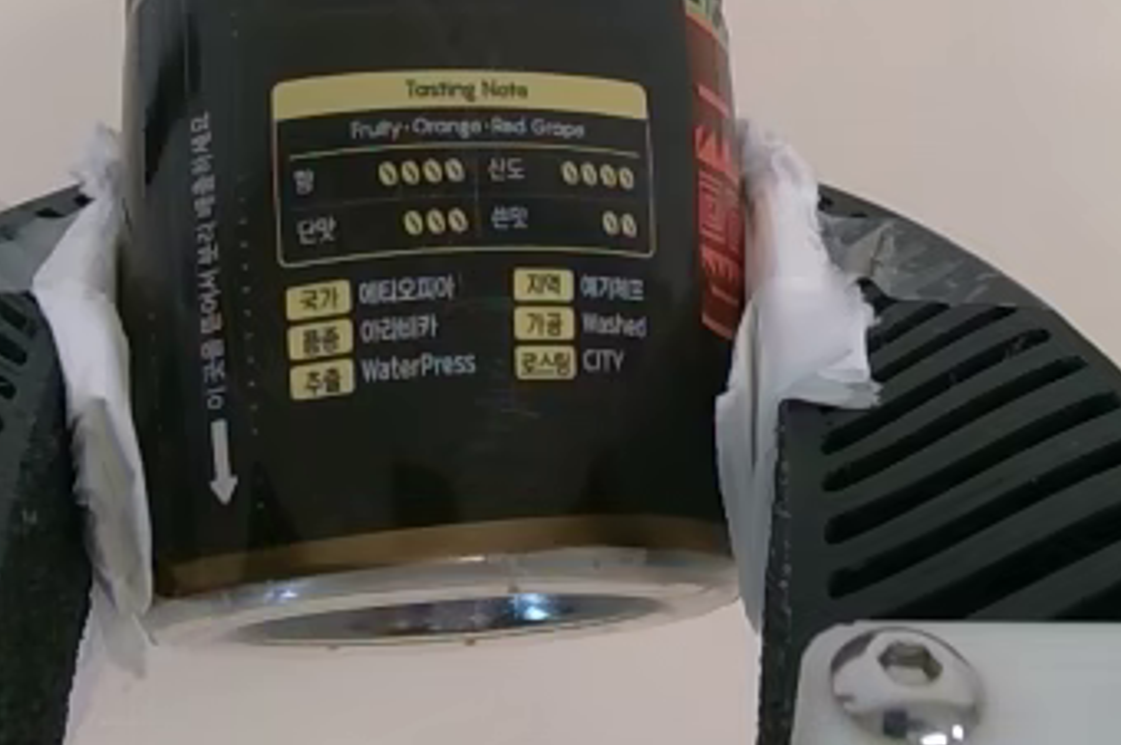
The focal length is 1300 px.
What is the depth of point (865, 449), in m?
0.09
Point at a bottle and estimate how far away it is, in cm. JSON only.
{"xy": [430, 265], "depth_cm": 9.6}
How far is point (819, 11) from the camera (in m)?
0.27
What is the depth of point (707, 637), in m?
0.21
